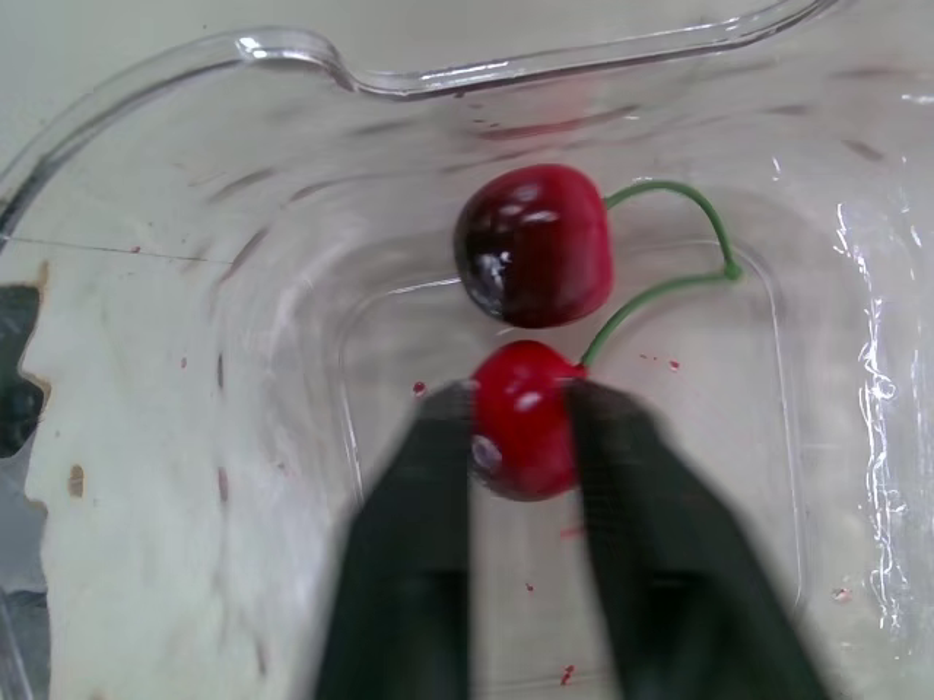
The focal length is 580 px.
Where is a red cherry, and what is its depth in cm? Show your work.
Position in the image: (533, 258)
Opposite edges: (521, 170), (544, 327)
Size in pixels = sqrt((544 - 521)**2 + (327 - 170)**2) = 159 px
Real size ~ 2.9 cm
Distance from the camera = focal length * real size / size in pixels = 580 * 2.9 / 159 = 10.6 cm
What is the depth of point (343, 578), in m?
0.063
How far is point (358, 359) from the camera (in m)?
0.128
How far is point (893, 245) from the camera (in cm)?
11.9
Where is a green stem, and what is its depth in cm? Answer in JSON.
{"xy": [731, 273], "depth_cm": 12.2}
